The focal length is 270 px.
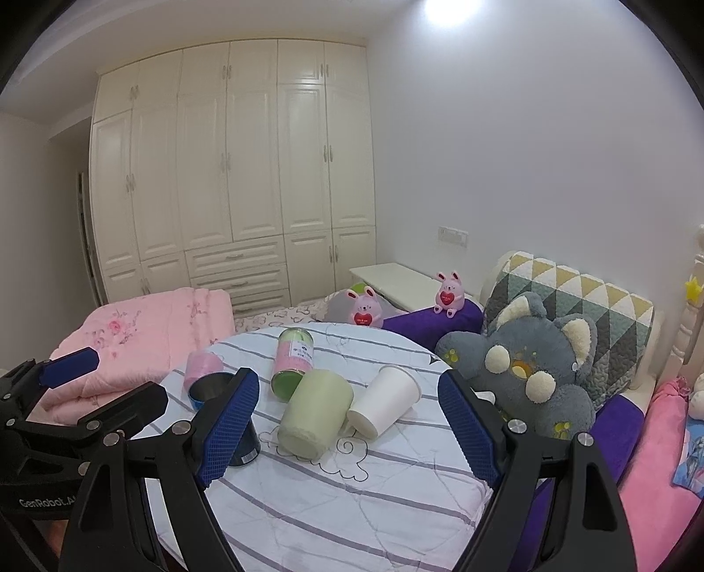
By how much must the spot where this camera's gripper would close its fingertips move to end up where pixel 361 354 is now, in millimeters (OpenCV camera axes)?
(26, 65, 385)

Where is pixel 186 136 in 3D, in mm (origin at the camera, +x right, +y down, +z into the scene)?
(-1192, -1230, 1473)

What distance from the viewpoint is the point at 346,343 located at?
1.832 ft

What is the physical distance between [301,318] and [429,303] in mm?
764

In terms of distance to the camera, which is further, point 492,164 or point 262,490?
point 492,164

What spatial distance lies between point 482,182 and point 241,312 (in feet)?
6.293

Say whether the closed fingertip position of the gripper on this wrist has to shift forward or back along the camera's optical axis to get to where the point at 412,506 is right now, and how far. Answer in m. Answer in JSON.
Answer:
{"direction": "forward", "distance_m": 0.095}

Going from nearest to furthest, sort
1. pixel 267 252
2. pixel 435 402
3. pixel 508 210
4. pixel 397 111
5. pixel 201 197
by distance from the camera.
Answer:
pixel 435 402 < pixel 508 210 < pixel 397 111 < pixel 201 197 < pixel 267 252

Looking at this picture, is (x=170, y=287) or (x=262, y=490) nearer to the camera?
(x=262, y=490)

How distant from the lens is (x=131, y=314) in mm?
1084

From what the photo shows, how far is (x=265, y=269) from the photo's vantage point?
2.071 meters

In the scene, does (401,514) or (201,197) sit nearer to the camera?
(401,514)

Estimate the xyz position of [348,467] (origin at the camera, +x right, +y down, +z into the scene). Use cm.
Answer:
(0.1, 19.9, 28.4)

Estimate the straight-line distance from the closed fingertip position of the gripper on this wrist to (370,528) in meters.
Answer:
0.206

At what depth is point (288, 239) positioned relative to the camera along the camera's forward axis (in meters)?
2.067

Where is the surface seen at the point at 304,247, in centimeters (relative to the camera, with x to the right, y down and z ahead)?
(-34.4, -43.5, 213.9)

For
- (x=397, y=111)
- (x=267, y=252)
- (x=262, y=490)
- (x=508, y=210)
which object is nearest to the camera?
(x=262, y=490)

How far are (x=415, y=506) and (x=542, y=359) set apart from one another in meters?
0.636

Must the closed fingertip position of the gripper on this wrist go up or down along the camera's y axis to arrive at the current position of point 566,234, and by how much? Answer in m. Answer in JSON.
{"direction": "up", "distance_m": 0.300}

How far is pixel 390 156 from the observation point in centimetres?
181.8

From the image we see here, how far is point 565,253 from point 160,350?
1.612 m

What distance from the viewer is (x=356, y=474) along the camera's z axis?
27.2 centimetres

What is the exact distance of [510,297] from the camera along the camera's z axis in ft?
2.909

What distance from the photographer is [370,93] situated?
180.8 centimetres

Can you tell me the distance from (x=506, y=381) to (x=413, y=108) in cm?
168.7

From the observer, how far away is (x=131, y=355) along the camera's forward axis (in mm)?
766

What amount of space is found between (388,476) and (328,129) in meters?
2.255
